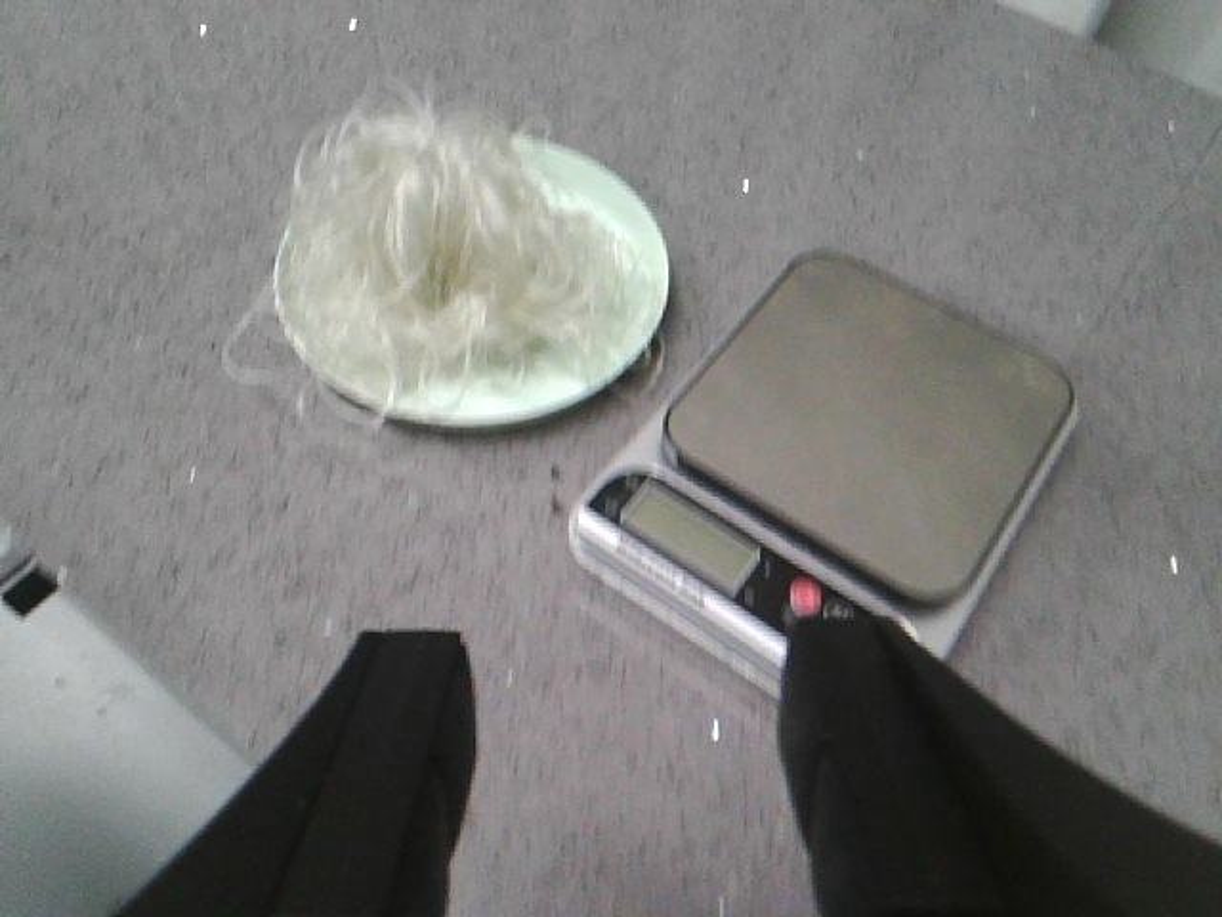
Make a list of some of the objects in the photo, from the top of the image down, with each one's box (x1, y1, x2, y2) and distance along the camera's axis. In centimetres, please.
1. white stringy fiber bundle: [277, 97, 628, 407]; 38.9 cm
2. light green plate: [275, 138, 668, 428]; 48.7 cm
3. silver digital kitchen scale: [569, 252, 1077, 695]; 38.2 cm
4. gray metal object: [666, 256, 1073, 604]; 38.6 cm

